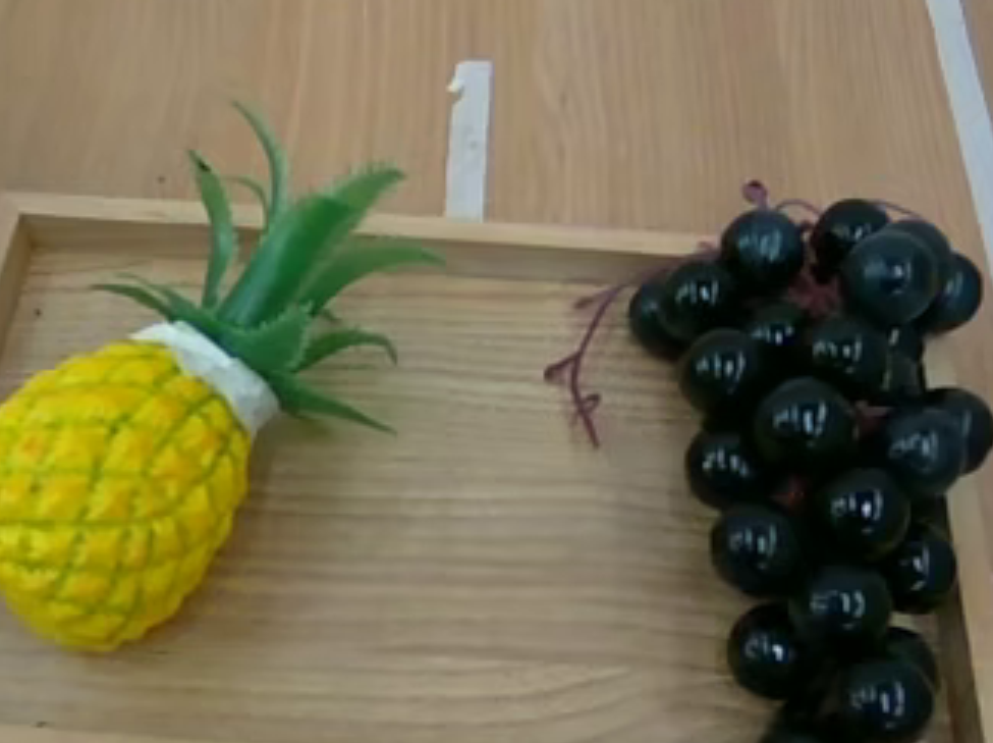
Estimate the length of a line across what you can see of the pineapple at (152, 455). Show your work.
True size ≈ 12.4 cm
Edges: (22, 617), (383, 169)
Size in pixels = sqrt((383 - 22)^2 + (617 - 169)^2) = 575 px
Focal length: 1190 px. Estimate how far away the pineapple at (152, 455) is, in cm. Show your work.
Distance from the camera = focal length * true size / size in pixels = 1190 * 12.4 / 575 = 25.7 cm
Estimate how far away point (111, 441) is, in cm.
24.4
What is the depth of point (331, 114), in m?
0.381
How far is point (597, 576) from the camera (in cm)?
29.2
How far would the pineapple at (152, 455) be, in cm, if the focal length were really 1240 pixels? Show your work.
Distance from the camera = focal length * true size / size in pixels = 1240 * 12.4 / 575 = 26.7 cm
